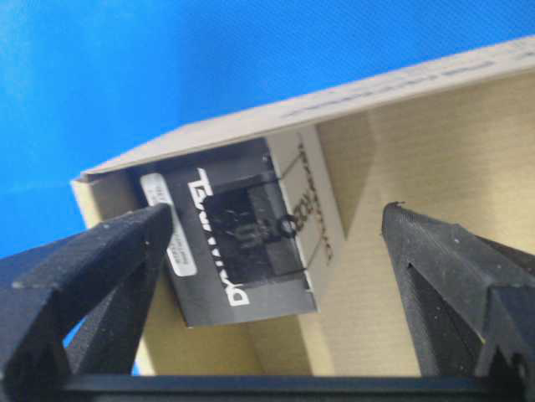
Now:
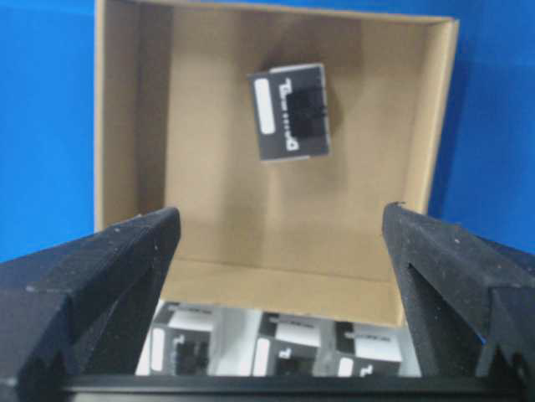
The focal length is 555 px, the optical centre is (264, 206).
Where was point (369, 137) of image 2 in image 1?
out of view
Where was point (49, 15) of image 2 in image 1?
[50, 206]
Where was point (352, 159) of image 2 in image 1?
out of view
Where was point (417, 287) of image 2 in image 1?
on the gripper
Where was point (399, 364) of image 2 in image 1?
out of view
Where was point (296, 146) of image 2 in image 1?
out of view
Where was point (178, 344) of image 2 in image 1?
out of view
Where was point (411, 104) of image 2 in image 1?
out of view
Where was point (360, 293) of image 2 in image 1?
out of view
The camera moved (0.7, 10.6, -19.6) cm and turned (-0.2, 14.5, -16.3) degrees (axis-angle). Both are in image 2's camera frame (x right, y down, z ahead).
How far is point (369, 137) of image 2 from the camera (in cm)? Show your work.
Same point in image 1: out of view, so can't triangulate
Depth by eye ≈ 40.4 cm
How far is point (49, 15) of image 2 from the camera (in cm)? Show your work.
Same point in image 1: (50, 206)
Lens distortion: small
Corrected for the turn = (50, 206) rotated by (0.2, -14.5, 16.3) degrees = (-120, 113)
Shift in x = -120 - 49 = -169 px
Pixels from centre = -120 - 264 = -384 px
Depth = (focal length * move right - pixels from centre * move ahead) / shift = (555 * 0.7 - (-384) * (-19.6)) / (-169) = (388.5 - 7526.4) / (-169) = -7137.9 / (-169) = 42.2 cm
